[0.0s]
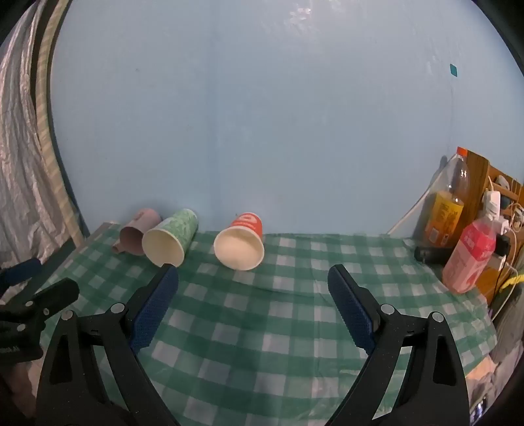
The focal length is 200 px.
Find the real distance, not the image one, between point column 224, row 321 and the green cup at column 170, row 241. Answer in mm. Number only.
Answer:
171
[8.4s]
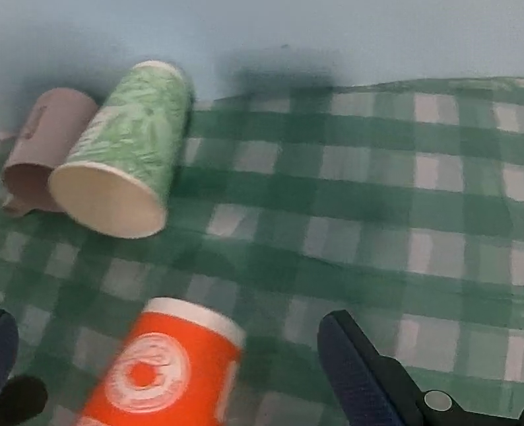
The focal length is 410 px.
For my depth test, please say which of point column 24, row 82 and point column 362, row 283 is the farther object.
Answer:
point column 24, row 82
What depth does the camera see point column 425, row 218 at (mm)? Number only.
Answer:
249
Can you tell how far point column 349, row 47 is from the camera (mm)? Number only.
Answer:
289
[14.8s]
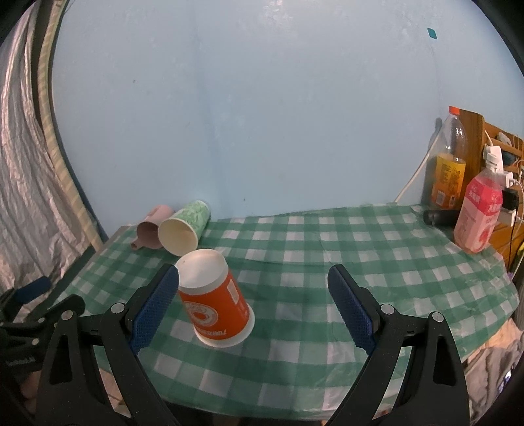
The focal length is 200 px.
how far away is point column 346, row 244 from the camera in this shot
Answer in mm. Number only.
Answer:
347
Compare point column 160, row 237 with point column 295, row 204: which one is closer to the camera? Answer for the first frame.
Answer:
point column 160, row 237
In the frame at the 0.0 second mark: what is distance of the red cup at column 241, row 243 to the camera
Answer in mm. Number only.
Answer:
349
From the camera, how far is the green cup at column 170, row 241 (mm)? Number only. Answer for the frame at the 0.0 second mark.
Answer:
339
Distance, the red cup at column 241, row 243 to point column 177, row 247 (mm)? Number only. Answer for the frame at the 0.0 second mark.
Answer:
115
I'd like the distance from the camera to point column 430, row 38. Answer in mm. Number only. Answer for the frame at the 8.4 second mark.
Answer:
266
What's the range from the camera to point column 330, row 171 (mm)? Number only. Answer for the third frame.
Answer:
410
